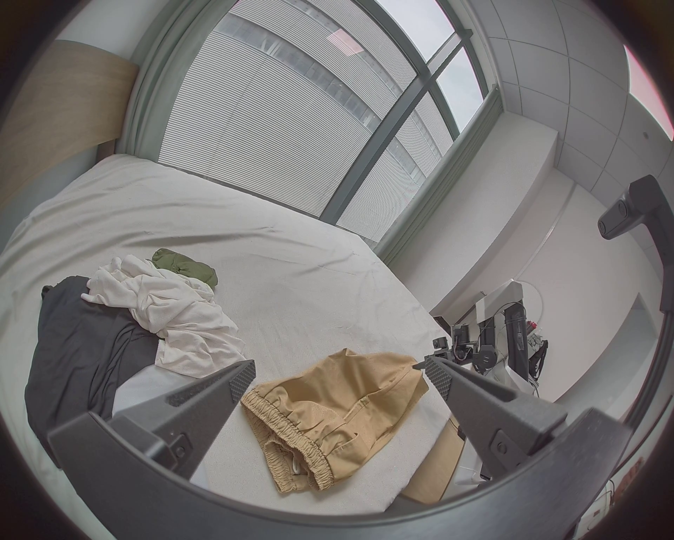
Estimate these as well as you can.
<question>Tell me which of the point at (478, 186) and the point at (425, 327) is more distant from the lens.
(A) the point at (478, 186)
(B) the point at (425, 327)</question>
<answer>A</answer>
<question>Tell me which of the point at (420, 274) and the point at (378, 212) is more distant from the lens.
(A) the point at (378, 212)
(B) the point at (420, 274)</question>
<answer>B</answer>
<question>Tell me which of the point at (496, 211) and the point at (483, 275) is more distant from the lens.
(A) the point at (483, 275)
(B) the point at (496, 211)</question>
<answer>A</answer>
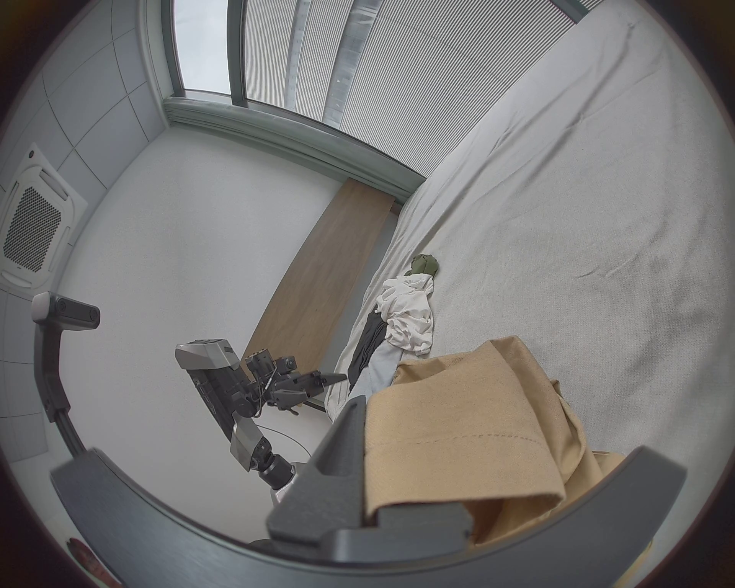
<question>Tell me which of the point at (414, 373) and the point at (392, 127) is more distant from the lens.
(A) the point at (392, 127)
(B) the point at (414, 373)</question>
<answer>A</answer>
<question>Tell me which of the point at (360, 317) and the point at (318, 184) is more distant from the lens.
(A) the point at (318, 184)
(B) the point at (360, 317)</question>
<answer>A</answer>
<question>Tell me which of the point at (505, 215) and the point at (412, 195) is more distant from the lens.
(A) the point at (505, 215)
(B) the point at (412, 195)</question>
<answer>B</answer>
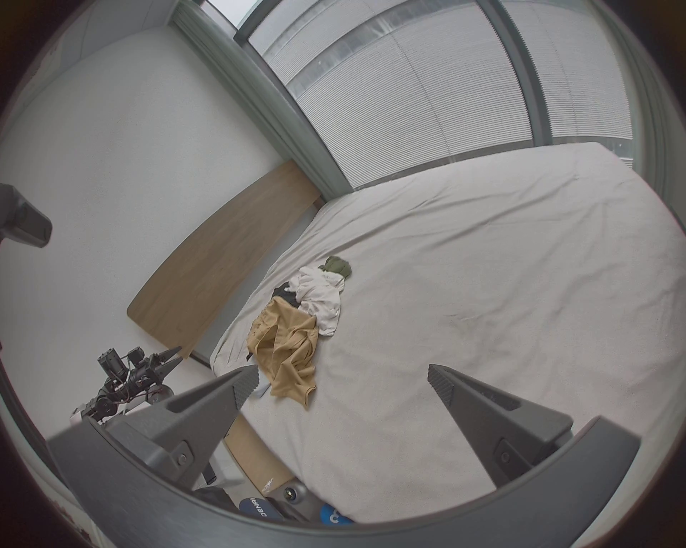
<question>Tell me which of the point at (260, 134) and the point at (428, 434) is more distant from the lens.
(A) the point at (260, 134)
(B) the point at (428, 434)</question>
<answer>A</answer>
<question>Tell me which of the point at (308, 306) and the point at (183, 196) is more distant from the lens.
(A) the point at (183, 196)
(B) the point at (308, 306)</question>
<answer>A</answer>
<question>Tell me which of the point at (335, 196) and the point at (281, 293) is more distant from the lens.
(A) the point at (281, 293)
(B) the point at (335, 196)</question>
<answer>B</answer>
